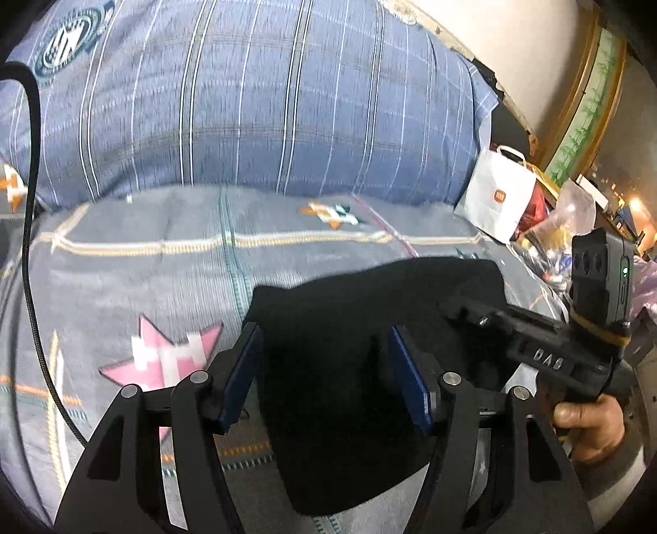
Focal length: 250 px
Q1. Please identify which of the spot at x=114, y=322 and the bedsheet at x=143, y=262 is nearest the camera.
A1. the spot at x=114, y=322

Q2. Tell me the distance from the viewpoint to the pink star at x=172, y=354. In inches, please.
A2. about 5.9 in

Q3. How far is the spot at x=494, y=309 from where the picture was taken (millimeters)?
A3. about 143 mm

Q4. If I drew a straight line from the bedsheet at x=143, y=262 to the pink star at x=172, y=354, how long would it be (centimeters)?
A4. about 10.0 cm

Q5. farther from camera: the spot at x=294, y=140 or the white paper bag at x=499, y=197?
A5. the white paper bag at x=499, y=197

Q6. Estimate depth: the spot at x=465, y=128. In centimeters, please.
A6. about 52.1 cm

